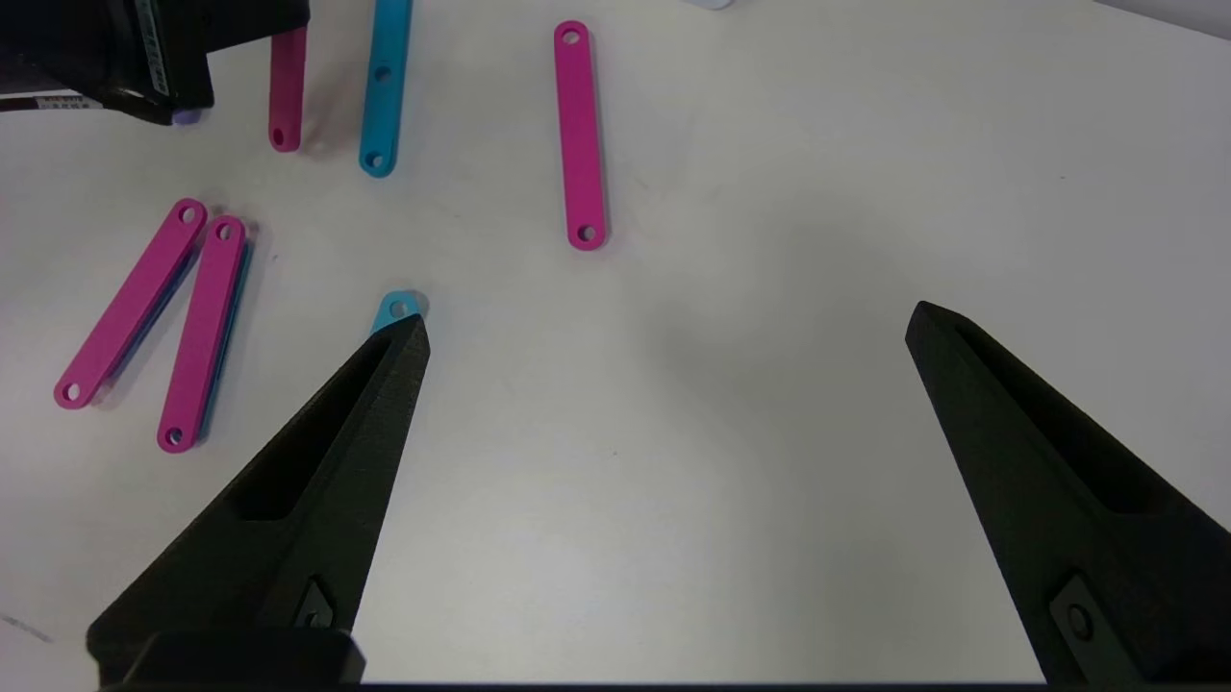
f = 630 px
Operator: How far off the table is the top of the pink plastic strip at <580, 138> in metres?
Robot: 0.015
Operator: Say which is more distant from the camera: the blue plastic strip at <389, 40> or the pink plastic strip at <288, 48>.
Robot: blue plastic strip
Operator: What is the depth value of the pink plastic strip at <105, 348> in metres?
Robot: 0.335
